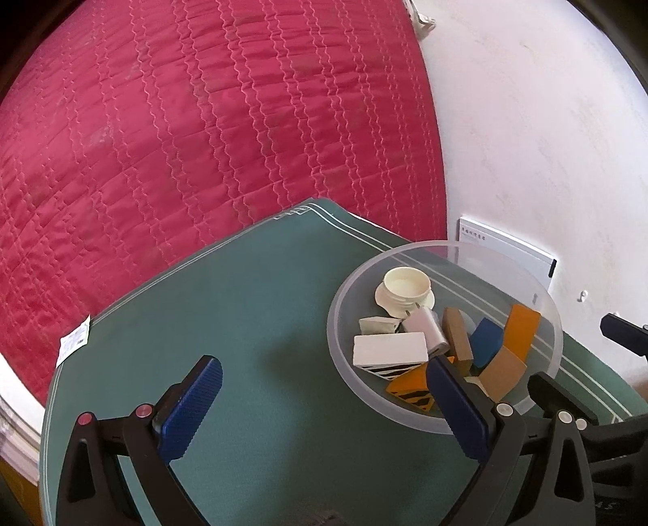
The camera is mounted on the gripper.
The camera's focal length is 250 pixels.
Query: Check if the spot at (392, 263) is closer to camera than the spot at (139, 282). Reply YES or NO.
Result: YES
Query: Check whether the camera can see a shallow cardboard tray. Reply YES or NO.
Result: NO
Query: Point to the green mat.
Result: (243, 324)
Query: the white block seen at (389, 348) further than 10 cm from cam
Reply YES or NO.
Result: YES
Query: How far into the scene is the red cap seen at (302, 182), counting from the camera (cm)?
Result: I don't see a red cap.
